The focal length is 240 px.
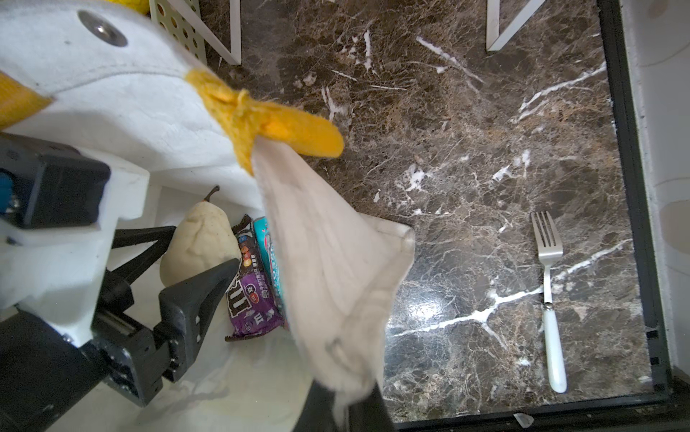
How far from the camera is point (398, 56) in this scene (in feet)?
0.876

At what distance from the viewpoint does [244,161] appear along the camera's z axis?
75mm

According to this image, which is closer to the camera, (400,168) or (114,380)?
(114,380)

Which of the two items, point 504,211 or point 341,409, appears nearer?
point 341,409

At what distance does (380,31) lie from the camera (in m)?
0.267

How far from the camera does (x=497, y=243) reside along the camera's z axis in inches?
10.53

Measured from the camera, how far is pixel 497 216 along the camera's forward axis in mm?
266

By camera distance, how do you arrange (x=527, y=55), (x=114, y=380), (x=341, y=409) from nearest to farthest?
(x=341, y=409) → (x=114, y=380) → (x=527, y=55)

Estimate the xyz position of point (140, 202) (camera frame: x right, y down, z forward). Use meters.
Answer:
(-0.110, -0.006, 0.129)

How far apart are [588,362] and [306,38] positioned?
18.20 inches

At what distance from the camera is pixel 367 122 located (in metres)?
0.274

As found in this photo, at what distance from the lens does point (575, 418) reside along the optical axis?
0.887 ft

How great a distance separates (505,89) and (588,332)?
26.4 cm

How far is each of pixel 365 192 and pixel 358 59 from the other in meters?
0.140

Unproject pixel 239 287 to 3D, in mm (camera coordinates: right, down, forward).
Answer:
(-111, 72, 254)

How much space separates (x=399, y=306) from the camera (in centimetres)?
28.2

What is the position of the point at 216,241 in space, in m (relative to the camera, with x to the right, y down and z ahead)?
(-0.109, 0.021, 0.205)

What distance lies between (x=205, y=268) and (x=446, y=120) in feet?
0.898

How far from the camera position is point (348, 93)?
27.5cm

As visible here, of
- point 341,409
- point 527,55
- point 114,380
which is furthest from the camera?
point 527,55

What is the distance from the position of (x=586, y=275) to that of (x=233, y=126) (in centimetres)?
36.0

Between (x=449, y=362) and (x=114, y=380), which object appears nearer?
(x=114, y=380)

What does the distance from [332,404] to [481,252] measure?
0.259 meters
